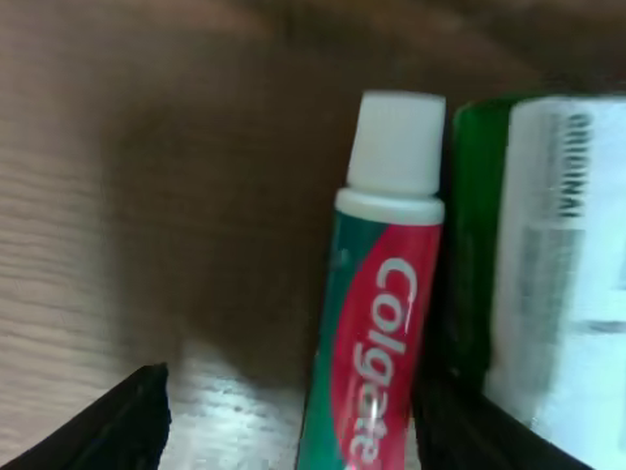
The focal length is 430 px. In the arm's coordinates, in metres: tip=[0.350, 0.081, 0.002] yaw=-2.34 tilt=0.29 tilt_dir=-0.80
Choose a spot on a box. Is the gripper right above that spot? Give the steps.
Box: at (594, 261)
Spot straight below the gripper: (278, 360)
Error right in the image: about 0.056 m
Error up in the image: about 0.032 m
Image right, in the arm's axes = (cos(yaw), sin(yaw)) = (cos(-2.34), sin(-2.34)) = (-0.696, -0.718)
Image up, in the arm's axes = (-sin(yaw), cos(yaw)) = (0.718, -0.696)
Move = error right * image right + error up * image up = 0.056 * (-0.696, -0.718) + 0.032 * (0.718, -0.696) = (-0.016, -0.062) m
Goal = tip + move = (0.350, 0.081) + (-0.016, -0.062) = (0.334, 0.019) m
Distance to move = sqrt((-0.016)^2 + (-0.062)^2) = 0.064 m
Lined up (within 0.02 m)? 0.064 >= 0.02, so no
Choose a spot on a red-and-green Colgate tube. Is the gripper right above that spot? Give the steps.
Red-and-green Colgate tube: at (378, 327)
Spot straight below the gripper: (278, 360)
Error right in the image: about 0.019 m
Error up in the image: about 0.017 m
Image right, in the arm's axes = (cos(yaw), sin(yaw)) = (cos(-2.34), sin(-2.34)) = (-0.696, -0.718)
Image up, in the arm's axes = (-sin(yaw), cos(yaw)) = (0.718, -0.696)
Move = error right * image right + error up * image up = 0.019 * (-0.696, -0.718) + 0.017 * (0.718, -0.696) = (-0.001, -0.025) m
Goal = tip + move = (0.350, 0.081) + (-0.001, -0.025) = (0.349, 0.056) m
Distance to move = sqrt((-0.001)^2 + (-0.025)^2) = 0.025 m
Lined up (within 0.02 m)? 0.025 >= 0.02, so no
